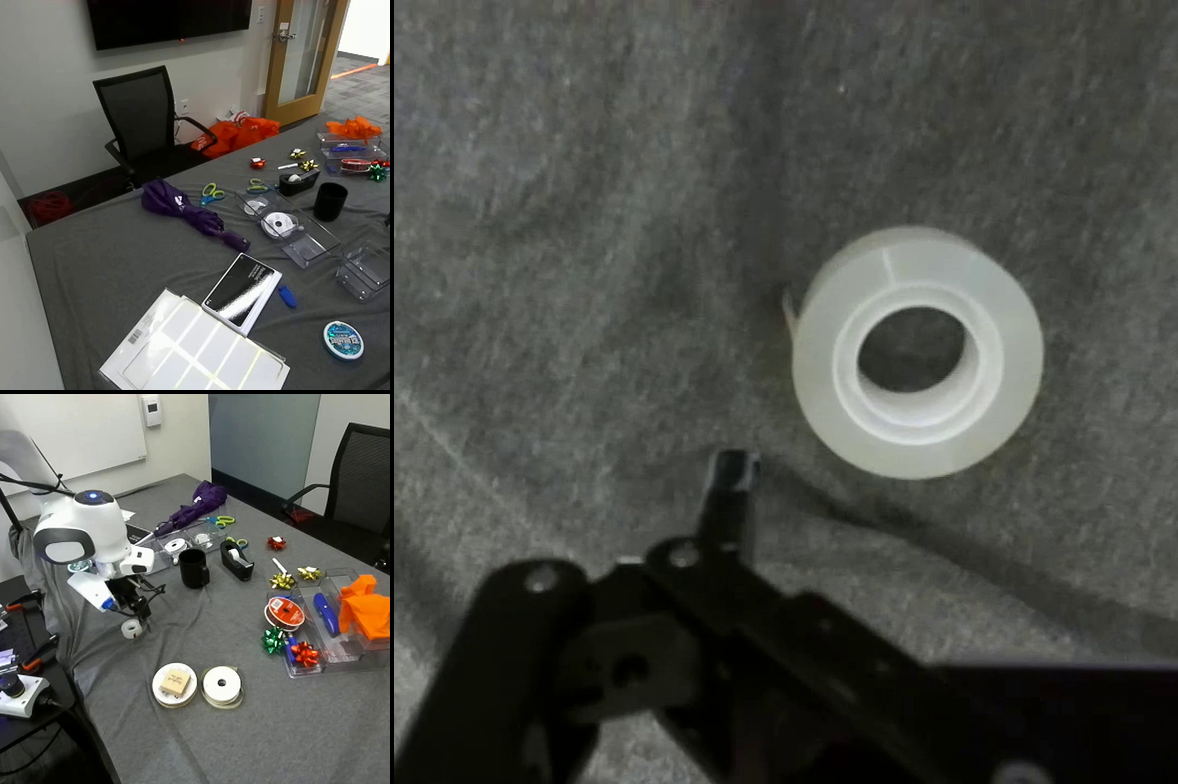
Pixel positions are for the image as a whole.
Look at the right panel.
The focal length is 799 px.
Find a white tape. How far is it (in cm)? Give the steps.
Pixel: (923, 457)
Edge pixels: (831, 258), (995, 450)
Apparent size = √((995 - 831)² + (450 - 258)²) = 253 px
Actual size ≈ 5.7 cm
Depth = focal length · actual size / apparent size = 799 · 5.7 / 253 = 18.0 cm
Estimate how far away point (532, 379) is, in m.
0.193
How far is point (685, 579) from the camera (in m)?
0.110
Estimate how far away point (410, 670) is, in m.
0.224
